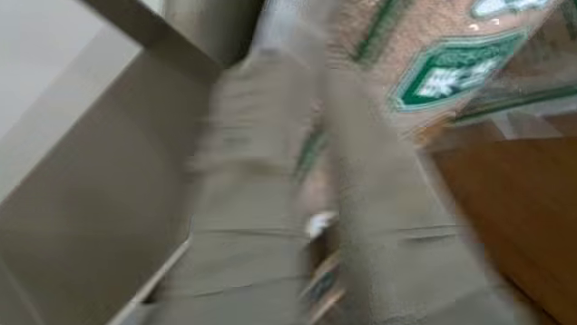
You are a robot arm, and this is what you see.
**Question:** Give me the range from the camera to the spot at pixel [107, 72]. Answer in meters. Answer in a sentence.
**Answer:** The camera is separated from the spot at pixel [107, 72] by 0.433m.

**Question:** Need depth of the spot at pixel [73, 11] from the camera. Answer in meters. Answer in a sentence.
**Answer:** The distance from the camera to the spot at pixel [73, 11] is 0.366m.

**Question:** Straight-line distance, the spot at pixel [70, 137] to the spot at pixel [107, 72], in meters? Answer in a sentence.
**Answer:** The spot at pixel [70, 137] and the spot at pixel [107, 72] sit about 0.069m from each other.

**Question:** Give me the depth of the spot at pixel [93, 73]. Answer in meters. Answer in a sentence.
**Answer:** The spot at pixel [93, 73] is at a depth of 0.424m.

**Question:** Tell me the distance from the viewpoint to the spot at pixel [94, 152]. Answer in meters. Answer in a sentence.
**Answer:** Measured from the camera, the spot at pixel [94, 152] is 0.473m away.

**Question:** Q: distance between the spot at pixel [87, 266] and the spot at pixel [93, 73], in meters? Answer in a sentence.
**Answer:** Going straight from the spot at pixel [87, 266] to the spot at pixel [93, 73] covers 0.153m.

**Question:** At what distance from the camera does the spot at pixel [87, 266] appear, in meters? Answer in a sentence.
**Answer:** The spot at pixel [87, 266] appears at a camera distance of 0.461m.

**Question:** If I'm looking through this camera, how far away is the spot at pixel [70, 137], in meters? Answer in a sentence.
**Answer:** The camera sees the spot at pixel [70, 137] at a depth of 0.463m.

